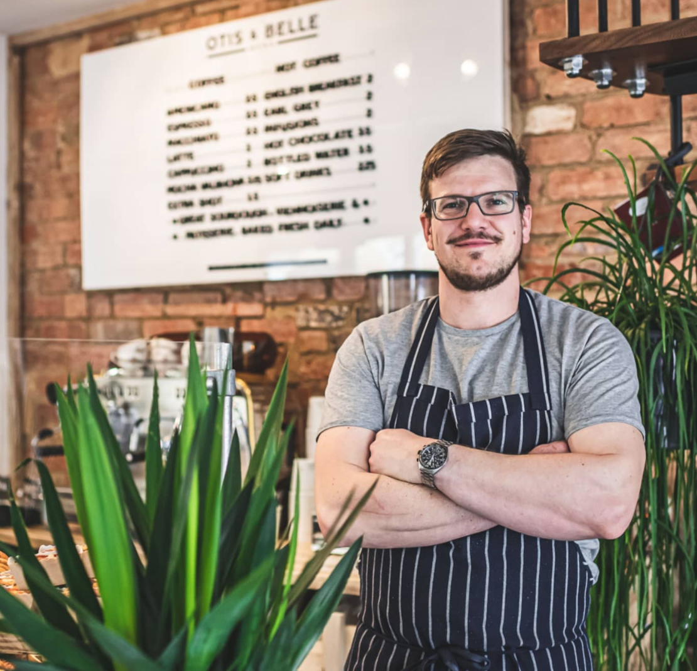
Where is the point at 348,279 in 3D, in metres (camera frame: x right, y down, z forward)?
(0.00, -0.20, 2.89)

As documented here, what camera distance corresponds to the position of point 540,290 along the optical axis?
2549 mm

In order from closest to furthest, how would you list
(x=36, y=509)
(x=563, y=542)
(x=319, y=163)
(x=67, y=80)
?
(x=563, y=542) → (x=36, y=509) → (x=319, y=163) → (x=67, y=80)

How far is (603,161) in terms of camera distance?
245cm

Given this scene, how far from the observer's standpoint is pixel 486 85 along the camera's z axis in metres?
2.55

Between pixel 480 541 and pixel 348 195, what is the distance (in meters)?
1.74

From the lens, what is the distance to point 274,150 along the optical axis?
3029 millimetres

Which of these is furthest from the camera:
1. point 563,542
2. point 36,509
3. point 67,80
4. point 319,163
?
point 67,80

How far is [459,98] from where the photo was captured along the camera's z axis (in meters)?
2.62

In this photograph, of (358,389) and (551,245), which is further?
(551,245)

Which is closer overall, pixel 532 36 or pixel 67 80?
pixel 532 36

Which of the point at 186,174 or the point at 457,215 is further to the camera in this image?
the point at 186,174

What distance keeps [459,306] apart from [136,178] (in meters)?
2.24

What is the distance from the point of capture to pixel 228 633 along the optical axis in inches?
23.1

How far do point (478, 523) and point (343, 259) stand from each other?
65.6 inches

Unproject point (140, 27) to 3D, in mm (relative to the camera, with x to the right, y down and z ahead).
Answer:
(-872, -1290, 3418)

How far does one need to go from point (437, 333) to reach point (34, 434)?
4.62 ft

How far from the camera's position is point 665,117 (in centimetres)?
234

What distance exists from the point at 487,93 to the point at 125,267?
5.45ft

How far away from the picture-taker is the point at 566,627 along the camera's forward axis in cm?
134

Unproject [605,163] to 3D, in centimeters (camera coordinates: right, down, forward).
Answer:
(77, -52, 244)

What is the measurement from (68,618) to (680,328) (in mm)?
1215

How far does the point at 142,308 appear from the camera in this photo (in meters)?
3.36
